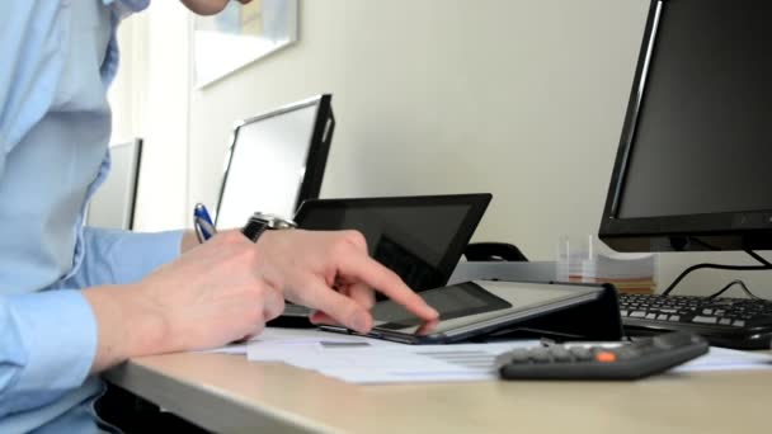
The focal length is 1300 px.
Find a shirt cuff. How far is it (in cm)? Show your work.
Position in the image: (53, 341)
Edges: (43, 400), (57, 291)
Span in the image = sqrt((57 - 43)^2 + (400 - 291)^2) = 110 px
Actual span: about 8.6 cm
Depth = focal length * actual span / span in the image = 1300 * 8.6 / 110 = 101.6 cm
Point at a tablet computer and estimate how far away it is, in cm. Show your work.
Position in the image: (474, 311)
Edges: (324, 329), (603, 288)
Span in the image = sqrt((603 - 324)^2 + (329 - 288)^2) = 282 px
Actual span: about 24.6 cm
Depth = focal length * actual span / span in the image = 1300 * 24.6 / 282 = 113.4 cm
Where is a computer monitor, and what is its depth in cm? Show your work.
Position in the image: (276, 161)
Edges: (219, 226), (332, 97)
Span in the image = sqrt((332 - 219)^2 + (226 - 97)^2) = 171 px
Actual span: about 27.9 cm
Depth = focal length * actual span / span in the image = 1300 * 27.9 / 171 = 212.1 cm
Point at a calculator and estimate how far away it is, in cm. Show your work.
Position in the image: (602, 359)
Edges: (498, 367), (709, 347)
Span in the image = sqrt((709 - 498)^2 + (367 - 347)^2) = 212 px
Actual span: about 15.0 cm
Depth = focal length * actual span / span in the image = 1300 * 15.0 / 212 = 92.0 cm
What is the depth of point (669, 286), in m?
1.596
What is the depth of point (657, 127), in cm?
141.0
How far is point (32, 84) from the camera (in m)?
1.153
